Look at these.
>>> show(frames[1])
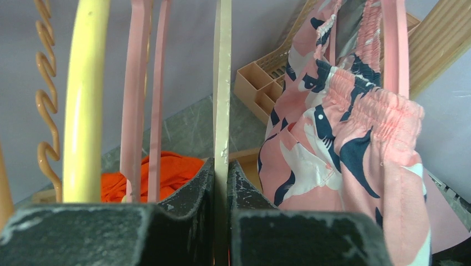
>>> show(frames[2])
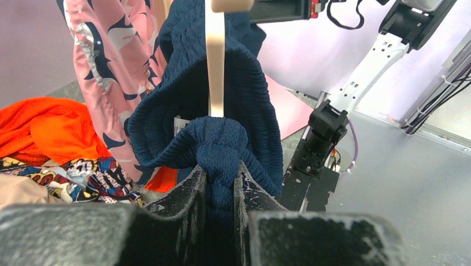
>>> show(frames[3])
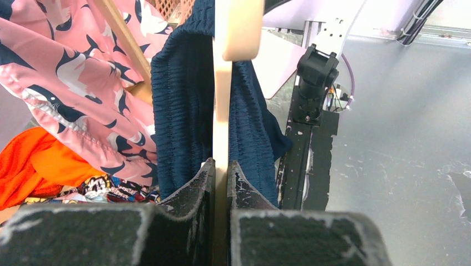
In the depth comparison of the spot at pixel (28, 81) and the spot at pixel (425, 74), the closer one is the spot at pixel (28, 81).
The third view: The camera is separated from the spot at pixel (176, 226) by 4.4 centimetres.
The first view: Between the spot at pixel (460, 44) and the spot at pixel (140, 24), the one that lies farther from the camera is the spot at pixel (460, 44).
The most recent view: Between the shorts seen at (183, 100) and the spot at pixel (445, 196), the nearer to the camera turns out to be the shorts seen at (183, 100).
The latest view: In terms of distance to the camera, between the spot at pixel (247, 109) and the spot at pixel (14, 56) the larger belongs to the spot at pixel (14, 56).
